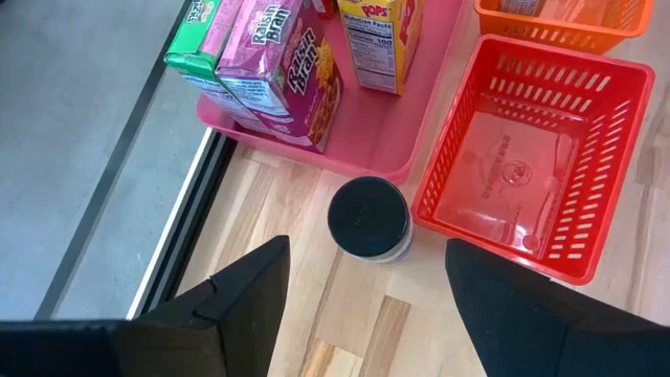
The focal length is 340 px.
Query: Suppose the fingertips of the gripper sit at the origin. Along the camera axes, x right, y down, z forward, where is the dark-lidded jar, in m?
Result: 0.006, -0.005, 0.073
